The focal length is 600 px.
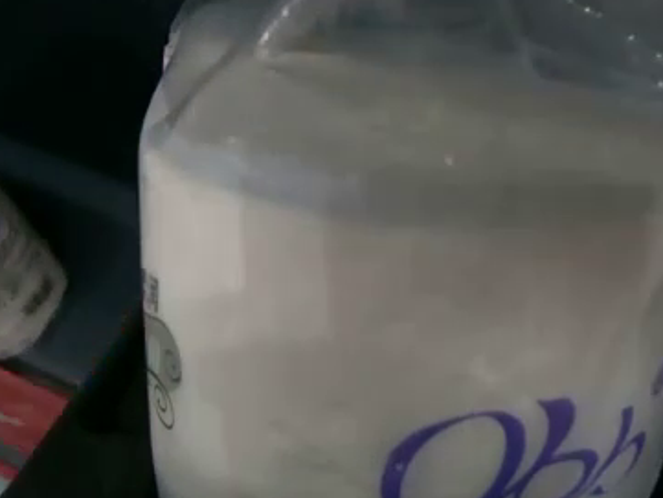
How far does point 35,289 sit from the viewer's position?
32.6 cm

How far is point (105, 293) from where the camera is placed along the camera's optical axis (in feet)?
1.228

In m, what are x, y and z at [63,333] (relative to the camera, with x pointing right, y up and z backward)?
(-0.161, -0.051, -0.358)

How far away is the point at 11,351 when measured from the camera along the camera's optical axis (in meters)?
0.342

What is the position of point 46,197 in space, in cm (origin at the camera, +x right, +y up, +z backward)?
(-19.5, 3.4, -41.3)

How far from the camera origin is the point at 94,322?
1.192 ft

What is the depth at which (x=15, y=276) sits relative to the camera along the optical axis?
0.304 m

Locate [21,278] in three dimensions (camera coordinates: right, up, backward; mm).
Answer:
(-161, -16, -309)

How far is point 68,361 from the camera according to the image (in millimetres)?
347

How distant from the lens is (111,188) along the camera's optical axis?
0.420 metres

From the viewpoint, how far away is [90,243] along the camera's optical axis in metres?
0.394

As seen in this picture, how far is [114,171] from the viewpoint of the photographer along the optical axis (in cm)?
42.9
